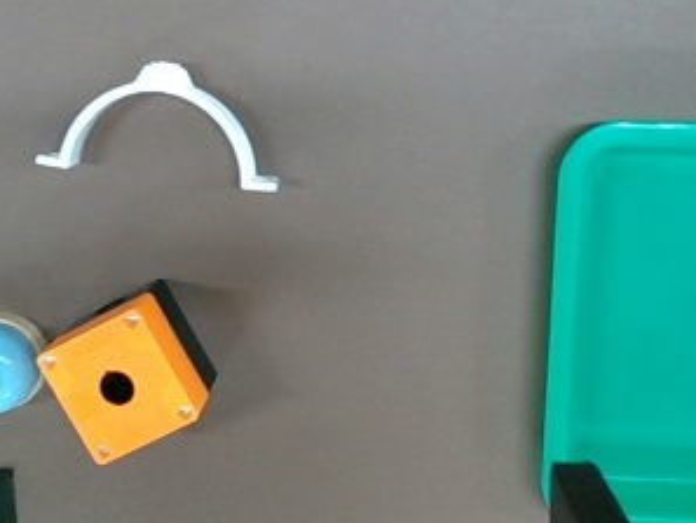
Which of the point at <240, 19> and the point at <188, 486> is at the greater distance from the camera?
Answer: point at <188, 486>
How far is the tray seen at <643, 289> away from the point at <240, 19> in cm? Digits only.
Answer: 30.4
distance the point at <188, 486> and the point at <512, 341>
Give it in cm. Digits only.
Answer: 24.0
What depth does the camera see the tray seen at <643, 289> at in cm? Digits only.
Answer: 57.9
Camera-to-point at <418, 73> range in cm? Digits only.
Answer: 55.1
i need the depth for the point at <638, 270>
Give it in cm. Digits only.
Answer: 57.6
